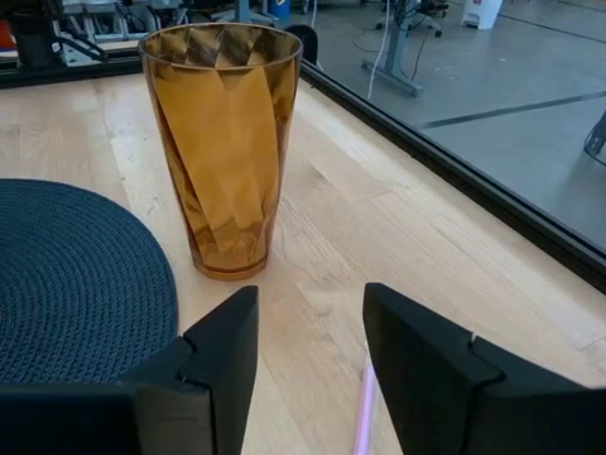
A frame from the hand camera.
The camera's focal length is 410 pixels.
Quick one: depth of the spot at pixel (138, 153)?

Approximately 42.4 cm.

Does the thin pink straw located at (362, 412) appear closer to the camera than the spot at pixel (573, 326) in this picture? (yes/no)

Yes.

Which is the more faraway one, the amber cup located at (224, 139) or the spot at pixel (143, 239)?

The spot at pixel (143, 239).

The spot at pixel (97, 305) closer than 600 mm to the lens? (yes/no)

Yes.

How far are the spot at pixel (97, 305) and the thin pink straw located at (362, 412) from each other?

Approximately 18.0 cm.

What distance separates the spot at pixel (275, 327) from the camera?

Approximately 26.4 cm.

